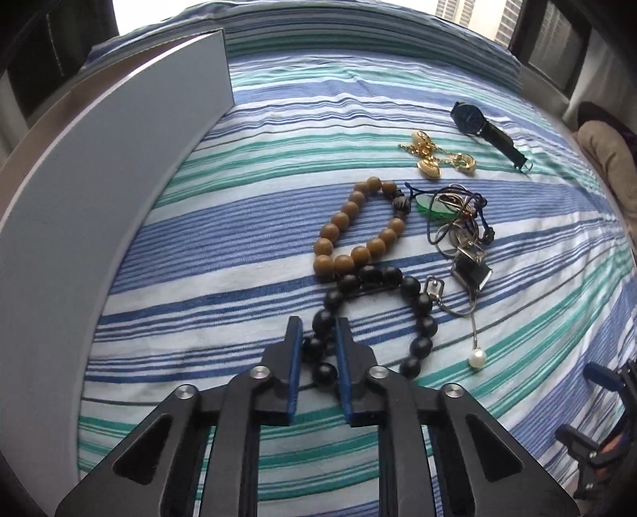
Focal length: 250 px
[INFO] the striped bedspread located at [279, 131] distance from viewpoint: 197 millimeters.
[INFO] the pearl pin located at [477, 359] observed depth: 110 millimeters.
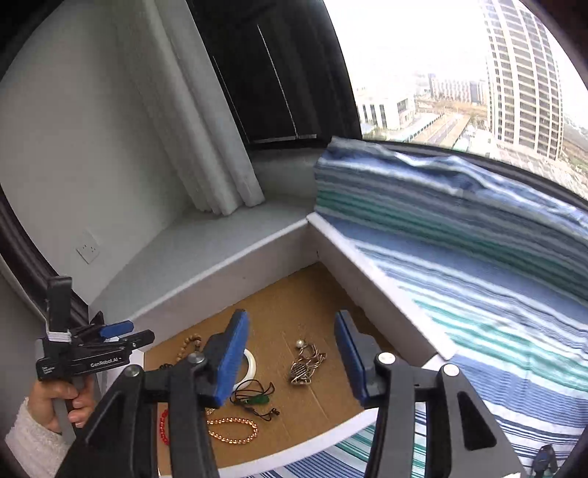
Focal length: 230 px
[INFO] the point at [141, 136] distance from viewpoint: 614 millimeters.
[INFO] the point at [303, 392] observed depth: 270 millimeters.
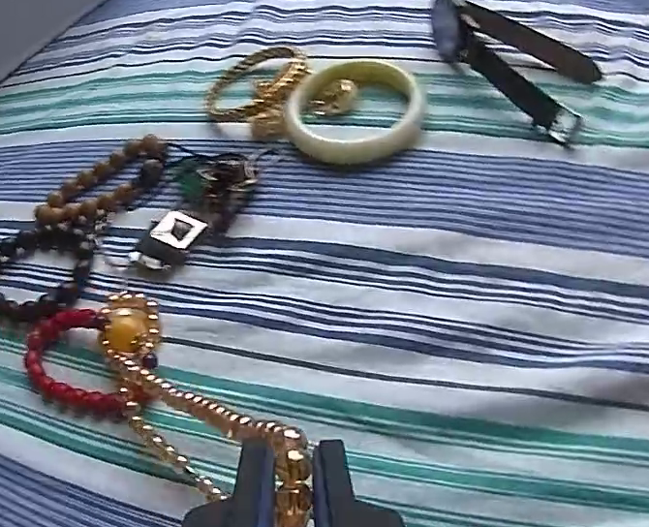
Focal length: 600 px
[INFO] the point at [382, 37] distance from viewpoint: 356 millimeters.
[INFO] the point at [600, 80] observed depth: 301 millimeters.
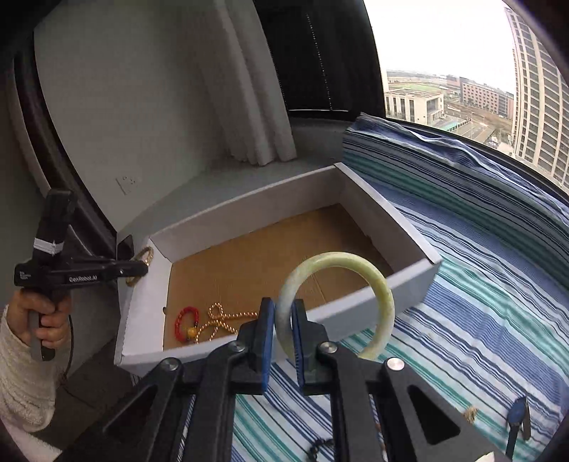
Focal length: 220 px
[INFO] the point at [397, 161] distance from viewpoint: 450 millimeters.
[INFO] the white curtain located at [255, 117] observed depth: 642 millimeters.
